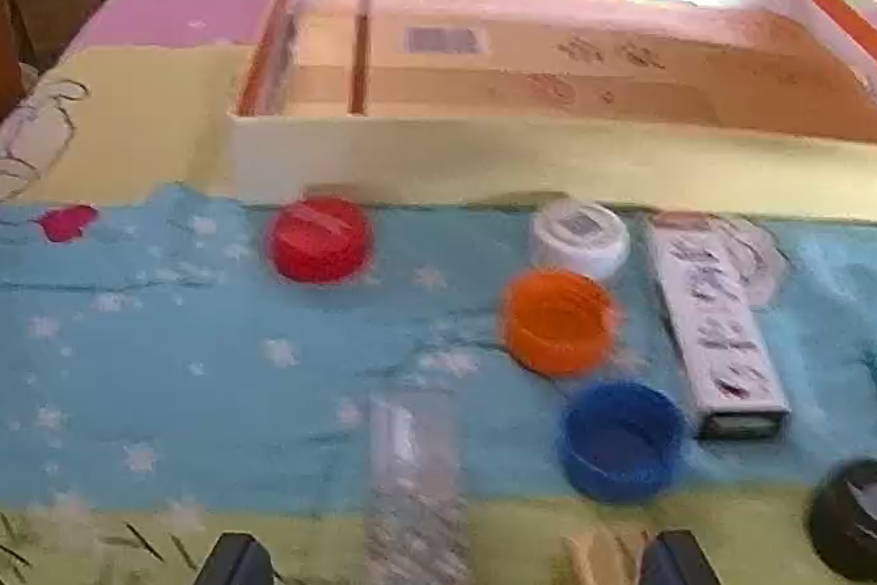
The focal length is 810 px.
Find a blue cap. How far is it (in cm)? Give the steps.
Pixel: (619, 440)
Endpoints: (558, 433), (683, 453)
Size in the image = sqrt((683 - 558)^2 + (453 - 433)^2) = 127 px
Real size ≈ 3.0 cm
Distance = focal length * real size / size in the image = 810 * 3.0 / 127 = 19.1 cm
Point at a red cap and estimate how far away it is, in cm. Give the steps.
Pixel: (318, 238)
Endpoints: (264, 246), (374, 238)
Size in the image = sqrt((374 - 264)^2 + (246 - 238)^2) = 110 px
Real size ≈ 3.2 cm
Distance = focal length * real size / size in the image = 810 * 3.2 / 110 = 23.6 cm
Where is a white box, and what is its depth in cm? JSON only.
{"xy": [715, 334], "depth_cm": 21.1}
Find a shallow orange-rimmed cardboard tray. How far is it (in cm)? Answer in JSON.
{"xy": [598, 178], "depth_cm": 25.8}
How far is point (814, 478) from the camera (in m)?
0.189
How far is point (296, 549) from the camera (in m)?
0.168
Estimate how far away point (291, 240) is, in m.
0.228
